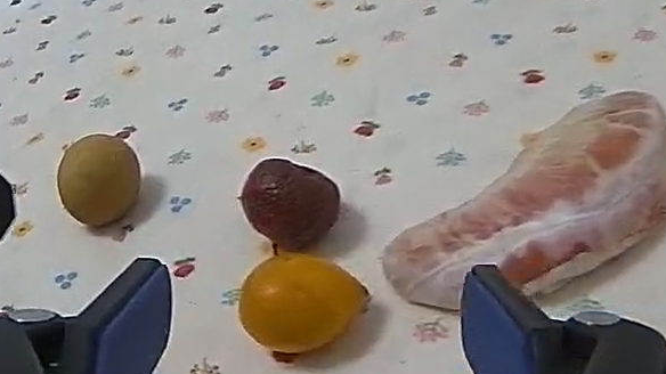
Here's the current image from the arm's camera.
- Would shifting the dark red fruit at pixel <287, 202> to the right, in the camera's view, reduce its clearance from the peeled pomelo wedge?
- Yes
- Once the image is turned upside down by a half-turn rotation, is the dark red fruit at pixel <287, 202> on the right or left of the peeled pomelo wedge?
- Right
